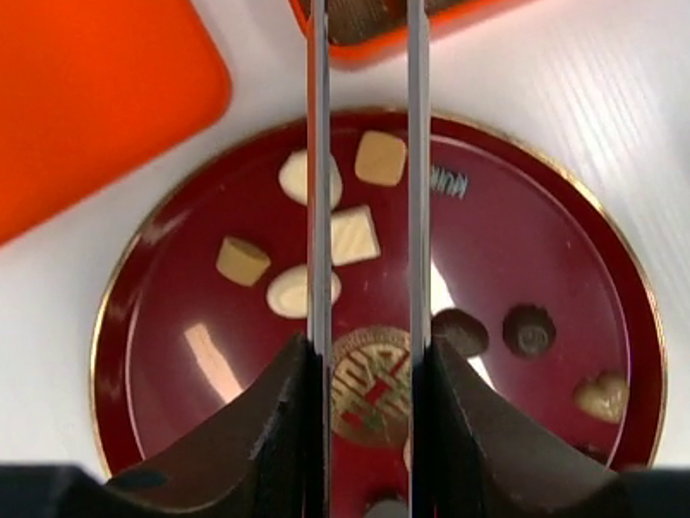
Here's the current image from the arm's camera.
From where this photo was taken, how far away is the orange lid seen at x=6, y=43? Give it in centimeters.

35.5 cm

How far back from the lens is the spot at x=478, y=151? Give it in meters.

0.347 m

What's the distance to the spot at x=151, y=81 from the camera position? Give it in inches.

13.9 in

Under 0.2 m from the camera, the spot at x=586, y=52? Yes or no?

no

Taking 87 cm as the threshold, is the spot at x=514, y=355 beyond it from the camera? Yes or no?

no

